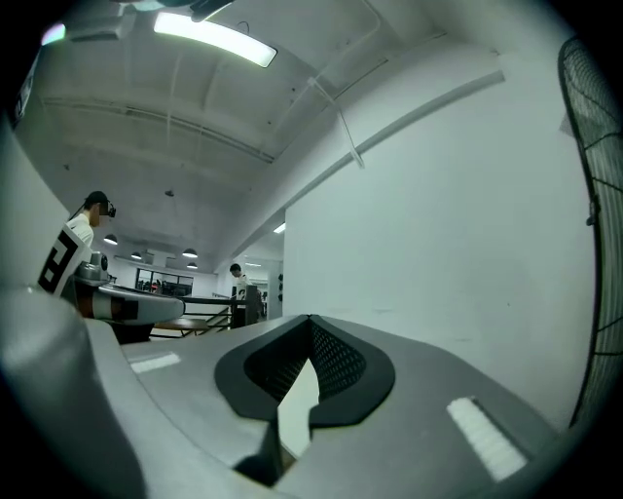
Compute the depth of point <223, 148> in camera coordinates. I'd estimate 206.7 centimeters.
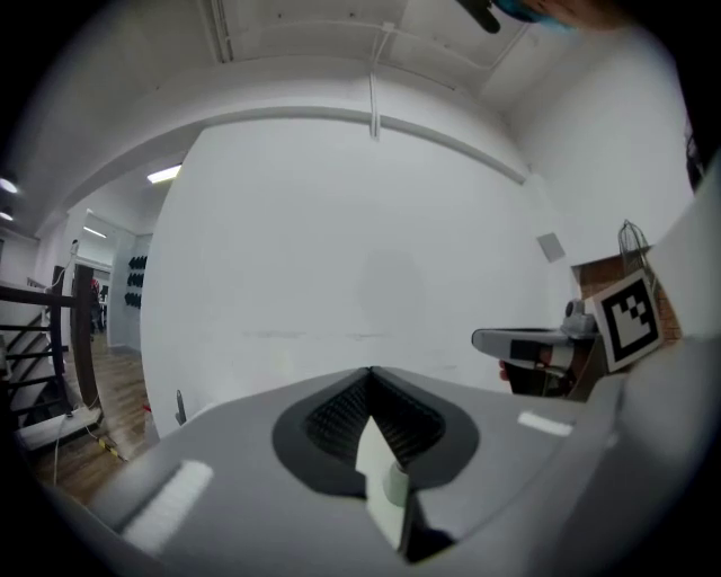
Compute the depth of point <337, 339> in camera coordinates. I'd estimate 54.9 centimeters.
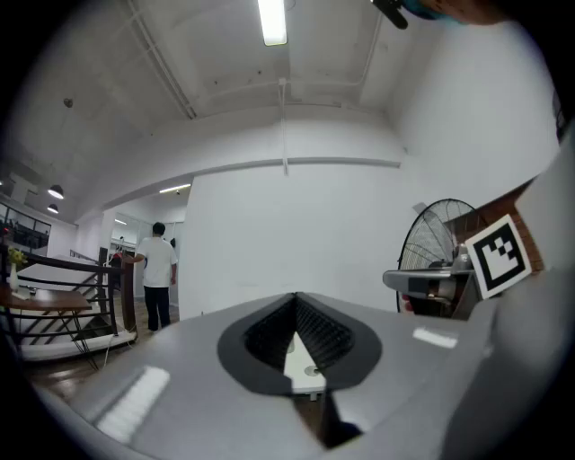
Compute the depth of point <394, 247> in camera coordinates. I'd estimate 93.0 centimeters.
